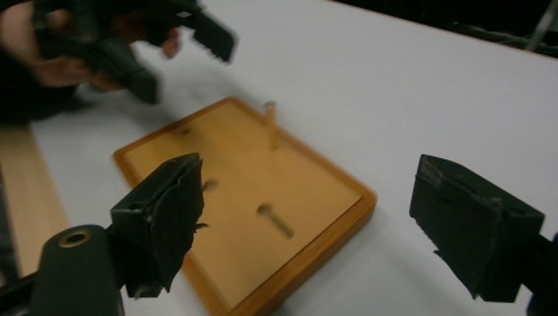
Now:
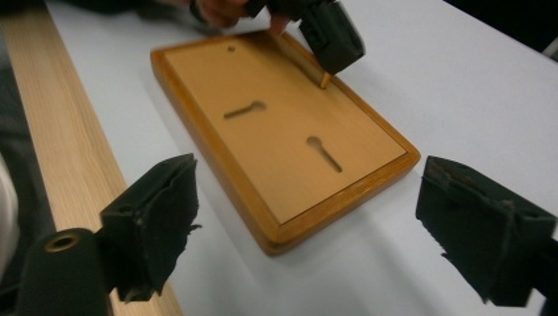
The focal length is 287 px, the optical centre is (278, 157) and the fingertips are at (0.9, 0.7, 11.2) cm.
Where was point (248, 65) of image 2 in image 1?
[200, 144]
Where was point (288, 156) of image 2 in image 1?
[239, 231]
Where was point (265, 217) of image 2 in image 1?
[214, 305]
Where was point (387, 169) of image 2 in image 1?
[342, 221]
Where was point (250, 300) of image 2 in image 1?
out of view
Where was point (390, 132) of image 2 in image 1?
[343, 178]
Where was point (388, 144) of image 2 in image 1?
[342, 192]
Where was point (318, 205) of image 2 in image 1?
[269, 280]
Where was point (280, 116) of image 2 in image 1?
[231, 190]
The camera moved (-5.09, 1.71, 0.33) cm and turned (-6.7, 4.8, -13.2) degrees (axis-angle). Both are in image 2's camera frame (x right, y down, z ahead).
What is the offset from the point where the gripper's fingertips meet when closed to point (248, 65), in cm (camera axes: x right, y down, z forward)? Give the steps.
Same point in image 1: (200, 144)
Lens distortion: small
With the camera's turn undone = (200, 144) rotated by (6.7, -4.8, 13.2) degrees = (181, 88)
Shift in x = 181 - 248 = -67 px
Pixels from centre = 181 - 278 = -97 px
Depth = (focal length * move right - pixels from centre * move ahead) / shift = (287 * (-5.09) - (-97) * 0.33) / (-67) = (-1460.83 - (-32.01)) / (-67) = -1428.82 / (-67) = 21.3 cm
Right of the camera = (x - centre x) * depth / focal length = (248 - 278) * 21.3 / 287 = -2.2 cm
Down from the camera = (y - centre y) * depth / focal length = (65 - 157) * 21.3 / 287 = -6.8 cm
From the fingertips = (right, down, depth) - fingertips = (-2.2, -6.8, 21.3) - (0.9, 0.7, 11.2) = (-3.1, -7.5, 10.1) cm
Between the fingers? no
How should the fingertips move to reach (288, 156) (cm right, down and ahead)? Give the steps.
Same point in image 1: (239, 231)
Lens distortion: small
With the camera's turn undone = (239, 231) rotated by (6.7, -4.8, 13.2) degrees = (203, 184)
Shift in x = 203 - 288 = -85 px
Pixels from centre = 203 - 278 = -75 px
Depth = (focal length * move right - pixels from centre * move ahead) / shift = (287 * (-5.09) - (-75) * 0.33) / (-85) = (-1460.83 - (-24.75)) / (-85) = -1436.08 / (-85) = 16.9 cm
Right of the camera = (x - centre x) * depth / focal length = (288 - 278) * 16.9 / 287 = 0.6 cm
Down from the camera = (y - centre y) * depth / focal length = (156 - 157) * 16.9 / 287 = -0.1 cm
From the fingertips = (right, down, depth) - fingertips = (0.6, -0.1, 16.9) - (0.9, 0.7, 11.2) = (-0.3, -0.8, 5.7) cm
Between the fingers? no
